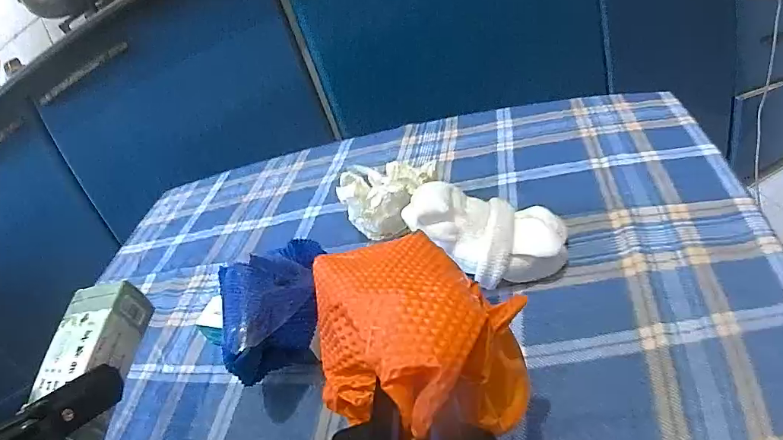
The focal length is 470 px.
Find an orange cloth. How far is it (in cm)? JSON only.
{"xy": [402, 320], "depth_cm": 11.8}
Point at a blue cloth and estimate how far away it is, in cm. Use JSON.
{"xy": [267, 292], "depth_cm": 21.3}
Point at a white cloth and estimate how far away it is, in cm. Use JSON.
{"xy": [499, 245], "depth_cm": 22.4}
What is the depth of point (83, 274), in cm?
61.7
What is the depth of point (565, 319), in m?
0.216
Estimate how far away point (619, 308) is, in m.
0.211
